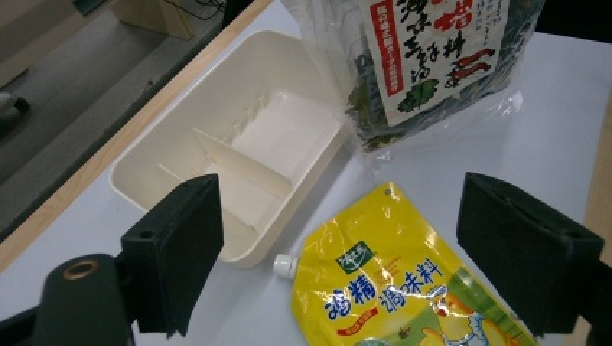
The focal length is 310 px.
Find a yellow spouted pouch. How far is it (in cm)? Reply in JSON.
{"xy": [387, 291], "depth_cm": 26.6}
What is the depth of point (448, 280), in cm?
26.0
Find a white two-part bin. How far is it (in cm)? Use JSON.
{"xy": [248, 129], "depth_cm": 39.4}
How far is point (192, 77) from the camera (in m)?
0.50
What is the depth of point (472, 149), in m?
0.34
